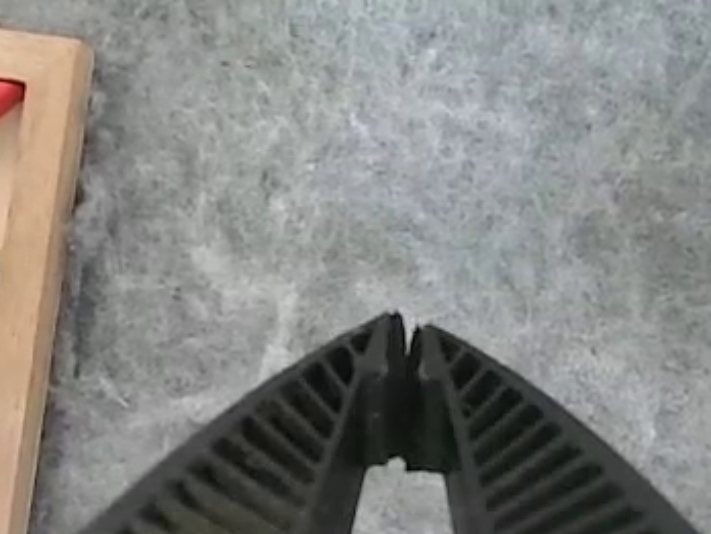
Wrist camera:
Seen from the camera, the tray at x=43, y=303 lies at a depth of 20 centimeters.
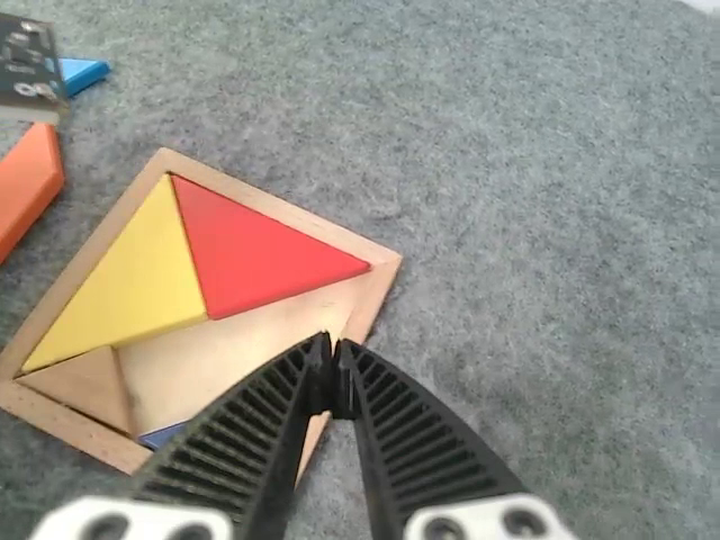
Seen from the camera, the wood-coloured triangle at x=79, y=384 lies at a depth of 19 centimeters.
